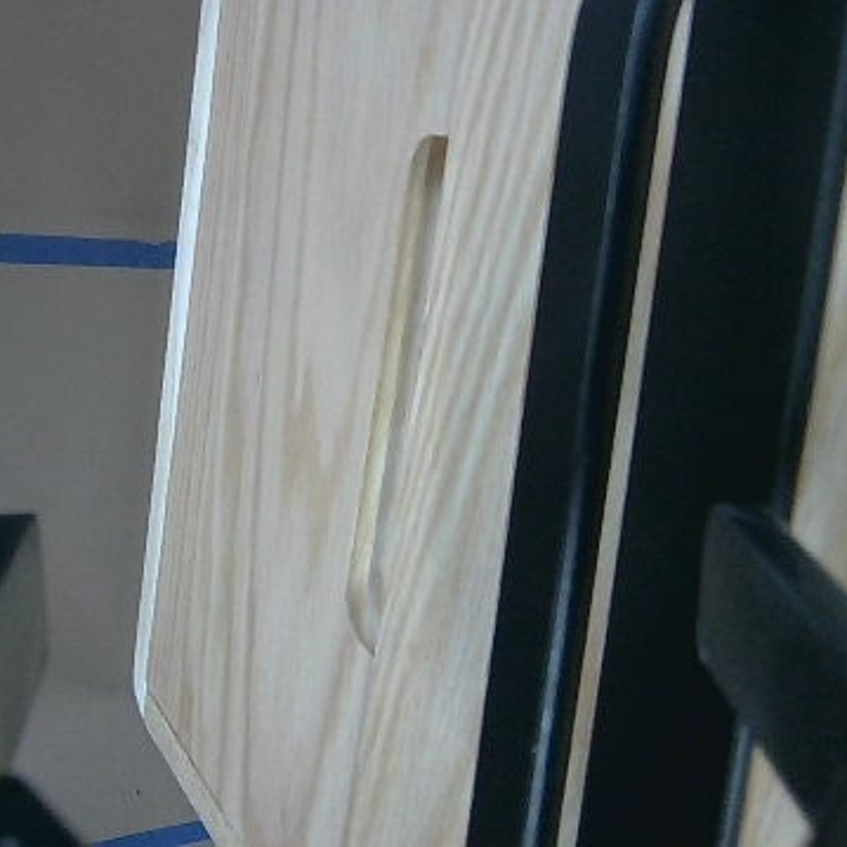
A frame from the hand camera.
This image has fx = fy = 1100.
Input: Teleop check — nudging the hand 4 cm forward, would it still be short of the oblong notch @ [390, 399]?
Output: yes
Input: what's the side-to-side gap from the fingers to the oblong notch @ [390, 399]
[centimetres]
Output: right: 1
